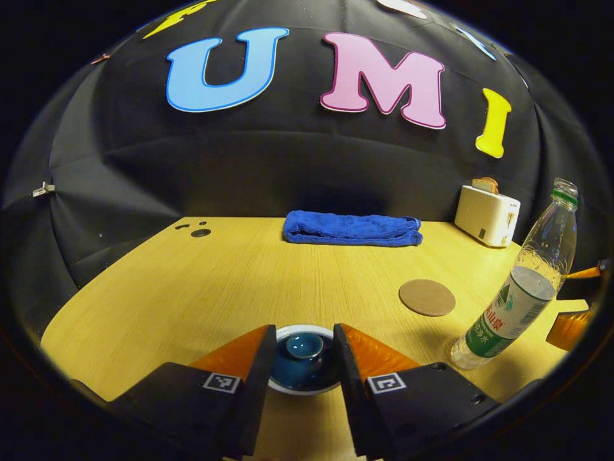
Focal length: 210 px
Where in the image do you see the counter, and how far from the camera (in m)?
[178, 287], 0.266 m
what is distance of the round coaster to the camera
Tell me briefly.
The camera sees the round coaster at a depth of 0.256 m.
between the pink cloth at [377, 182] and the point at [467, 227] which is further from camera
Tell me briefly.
I can't answer that: there isn't a pink cloth in the photo.
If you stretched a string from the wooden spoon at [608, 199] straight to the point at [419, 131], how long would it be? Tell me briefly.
I don't see any wooden spoon in this image.
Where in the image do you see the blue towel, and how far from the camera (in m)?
[352, 228], 0.491 m
